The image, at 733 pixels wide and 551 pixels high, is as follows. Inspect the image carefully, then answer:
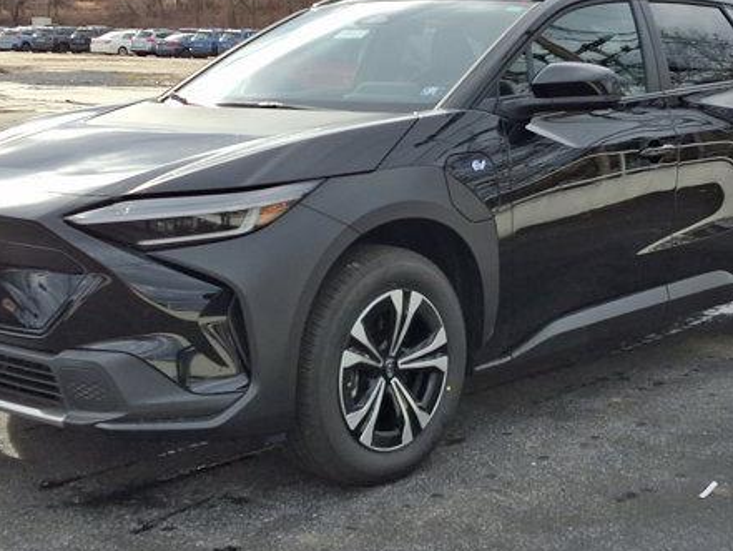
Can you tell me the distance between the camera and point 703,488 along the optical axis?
3.85 meters

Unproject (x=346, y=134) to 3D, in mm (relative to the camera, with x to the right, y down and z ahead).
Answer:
(-66, -470, 3679)

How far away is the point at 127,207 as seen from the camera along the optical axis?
10.8ft

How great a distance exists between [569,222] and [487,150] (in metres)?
0.50

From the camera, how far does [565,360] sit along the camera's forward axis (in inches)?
209

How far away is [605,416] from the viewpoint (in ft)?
15.1

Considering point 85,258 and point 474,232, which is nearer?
point 85,258

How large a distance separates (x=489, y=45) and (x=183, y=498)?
6.63 ft

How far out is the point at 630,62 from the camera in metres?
4.80

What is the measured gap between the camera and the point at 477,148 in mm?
3973

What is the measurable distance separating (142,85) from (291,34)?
27.4m

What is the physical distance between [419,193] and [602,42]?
147 cm

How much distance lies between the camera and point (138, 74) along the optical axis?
1513 inches

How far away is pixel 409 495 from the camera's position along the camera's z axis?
12.5ft

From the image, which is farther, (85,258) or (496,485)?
(496,485)

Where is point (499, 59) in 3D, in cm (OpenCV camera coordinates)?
(51, -82, 419)

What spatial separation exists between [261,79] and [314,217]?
1444 millimetres

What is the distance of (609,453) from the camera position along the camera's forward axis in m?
4.19

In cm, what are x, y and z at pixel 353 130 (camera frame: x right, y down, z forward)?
(-4, -49, 371)

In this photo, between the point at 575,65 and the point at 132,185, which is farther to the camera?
the point at 575,65

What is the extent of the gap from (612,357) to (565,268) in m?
1.30
